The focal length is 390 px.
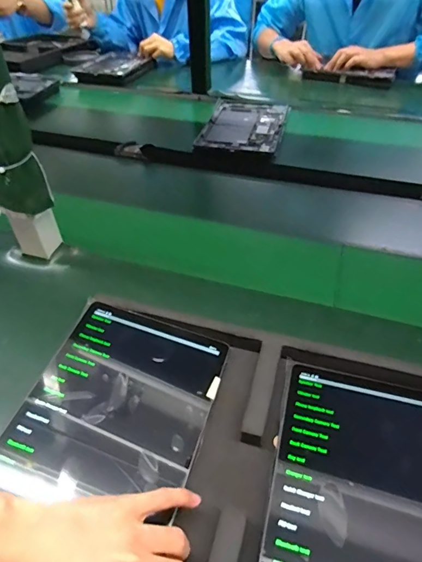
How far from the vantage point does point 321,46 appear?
1.226m

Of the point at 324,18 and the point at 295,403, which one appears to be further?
the point at 324,18

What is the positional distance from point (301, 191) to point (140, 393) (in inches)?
20.19

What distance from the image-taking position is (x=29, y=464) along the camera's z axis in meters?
0.332

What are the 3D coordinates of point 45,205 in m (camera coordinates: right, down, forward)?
(-0.212, -0.098, 0.501)

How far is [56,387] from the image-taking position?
375 millimetres

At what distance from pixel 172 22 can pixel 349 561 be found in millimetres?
1485

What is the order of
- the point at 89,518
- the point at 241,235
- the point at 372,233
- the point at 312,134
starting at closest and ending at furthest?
the point at 89,518
the point at 241,235
the point at 372,233
the point at 312,134

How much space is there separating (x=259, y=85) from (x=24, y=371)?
3.891ft

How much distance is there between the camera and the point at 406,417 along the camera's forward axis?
1.191ft

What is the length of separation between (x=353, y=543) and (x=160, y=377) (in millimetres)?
214

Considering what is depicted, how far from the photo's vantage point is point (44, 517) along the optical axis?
240mm

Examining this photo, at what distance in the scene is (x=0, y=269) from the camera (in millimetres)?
534

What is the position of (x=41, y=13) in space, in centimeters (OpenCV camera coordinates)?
(-62.3, -98.3, 143.2)

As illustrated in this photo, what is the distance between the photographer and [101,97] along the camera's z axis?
3.540ft

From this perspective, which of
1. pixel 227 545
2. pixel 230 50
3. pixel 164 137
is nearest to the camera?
pixel 227 545

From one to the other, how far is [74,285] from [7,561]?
34.2 centimetres

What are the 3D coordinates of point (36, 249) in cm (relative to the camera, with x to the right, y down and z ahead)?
(-24.0, -4.3, 53.5)

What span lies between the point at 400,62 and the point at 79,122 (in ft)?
2.917

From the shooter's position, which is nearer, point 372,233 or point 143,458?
point 143,458

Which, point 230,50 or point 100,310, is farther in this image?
point 230,50

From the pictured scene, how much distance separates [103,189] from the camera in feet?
2.403

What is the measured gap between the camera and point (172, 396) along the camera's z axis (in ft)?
1.258
